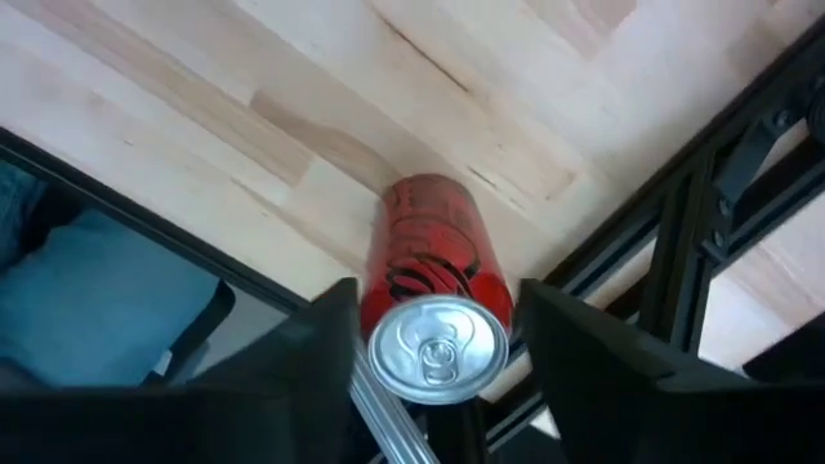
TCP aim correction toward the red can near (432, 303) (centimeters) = left by 0, down by 2
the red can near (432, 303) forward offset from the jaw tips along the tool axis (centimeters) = 4
